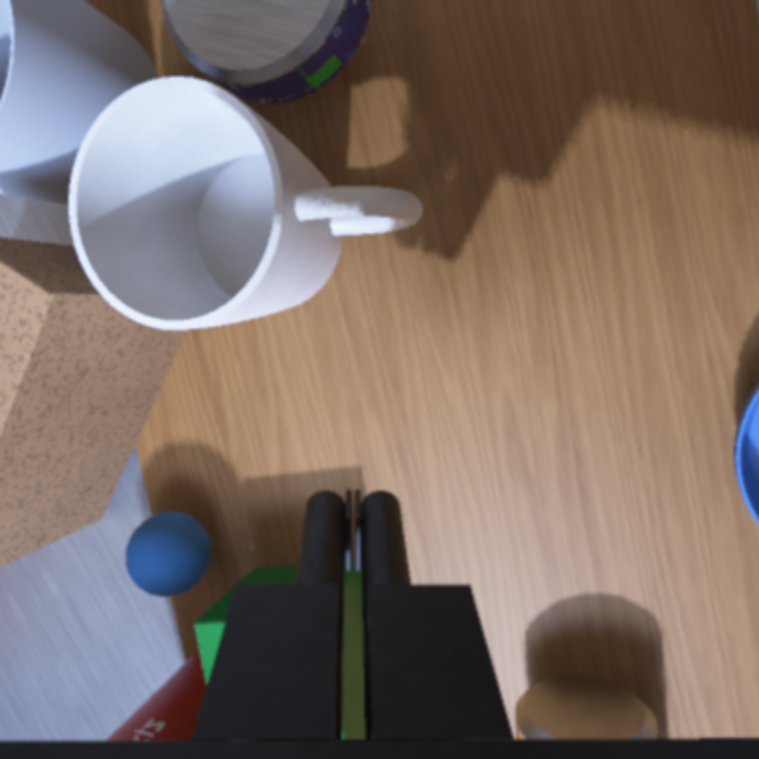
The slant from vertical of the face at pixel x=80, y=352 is 0°.
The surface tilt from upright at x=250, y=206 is 90°.
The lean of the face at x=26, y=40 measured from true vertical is 0°.
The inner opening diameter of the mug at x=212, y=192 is 7.9cm.
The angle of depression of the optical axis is 73°.
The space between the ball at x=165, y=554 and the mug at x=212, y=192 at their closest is 10.2cm.
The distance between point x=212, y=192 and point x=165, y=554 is 16.8cm.
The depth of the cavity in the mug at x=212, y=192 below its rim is 7.3cm.
